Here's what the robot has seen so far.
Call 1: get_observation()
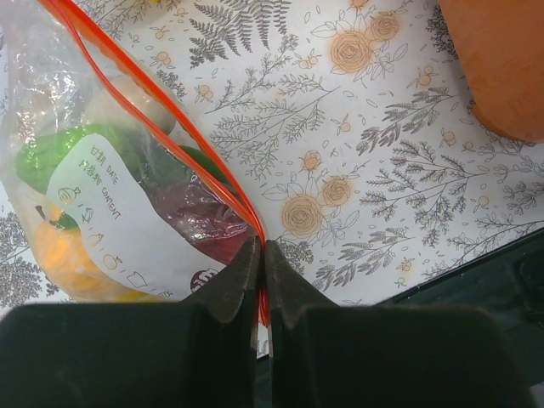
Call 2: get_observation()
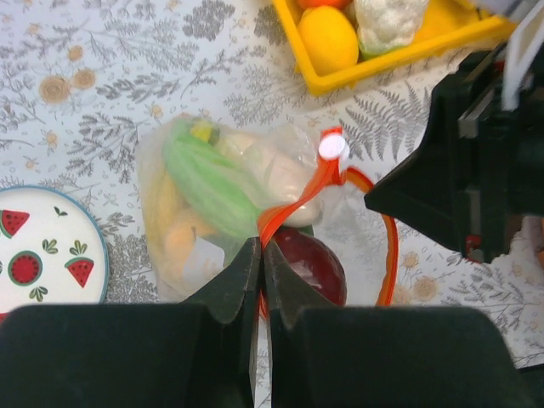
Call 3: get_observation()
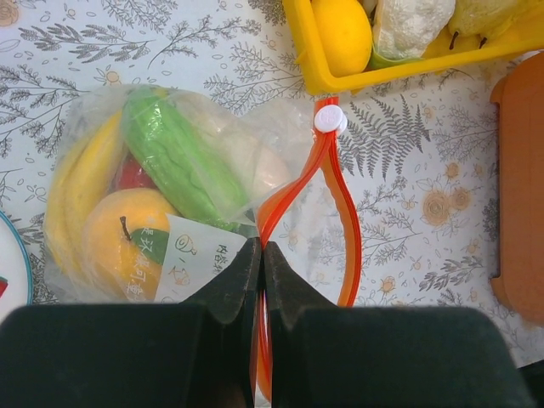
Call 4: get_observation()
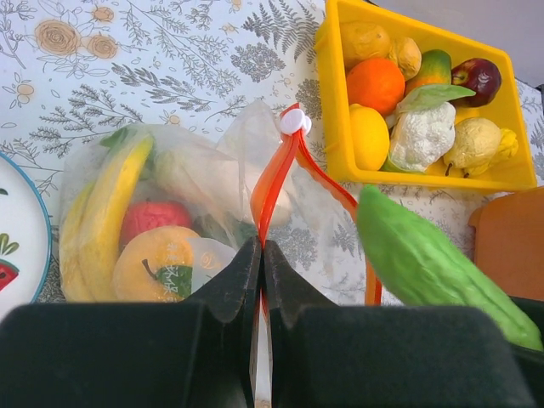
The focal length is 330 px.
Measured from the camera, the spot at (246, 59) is 16.4 inches away.
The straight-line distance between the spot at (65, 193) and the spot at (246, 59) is 10.3 inches.
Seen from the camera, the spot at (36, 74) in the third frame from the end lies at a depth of 17.0 inches.
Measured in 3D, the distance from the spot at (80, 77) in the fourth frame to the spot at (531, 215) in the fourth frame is 22.4 inches.
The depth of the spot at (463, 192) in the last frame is 21.3 inches.
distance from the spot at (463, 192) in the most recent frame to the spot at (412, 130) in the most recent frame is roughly 8.6 inches
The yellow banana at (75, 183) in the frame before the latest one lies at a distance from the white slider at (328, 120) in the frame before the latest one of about 7.7 inches.
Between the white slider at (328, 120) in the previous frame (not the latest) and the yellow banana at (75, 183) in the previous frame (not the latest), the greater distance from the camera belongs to the yellow banana.
